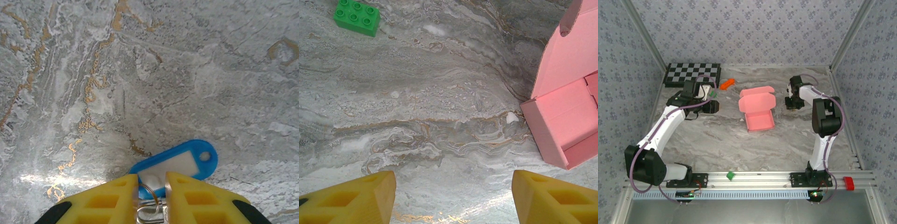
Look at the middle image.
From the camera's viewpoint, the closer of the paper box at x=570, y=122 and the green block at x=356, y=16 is the green block.
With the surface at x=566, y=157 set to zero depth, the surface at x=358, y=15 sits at -0.049 m.
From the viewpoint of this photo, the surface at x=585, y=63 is 0.263 m away.
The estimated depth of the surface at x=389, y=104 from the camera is 0.249 m.
